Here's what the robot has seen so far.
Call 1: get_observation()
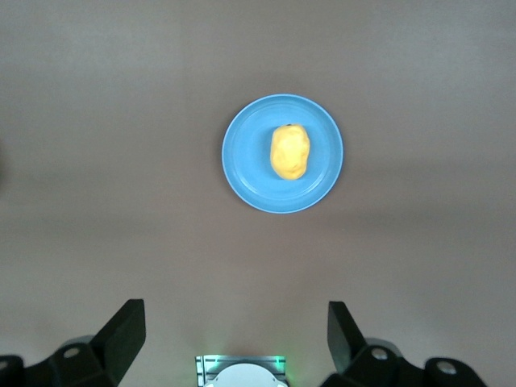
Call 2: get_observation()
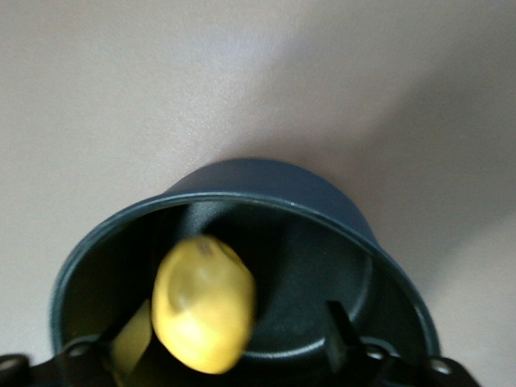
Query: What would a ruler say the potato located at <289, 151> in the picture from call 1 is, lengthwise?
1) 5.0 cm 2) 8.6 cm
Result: 2
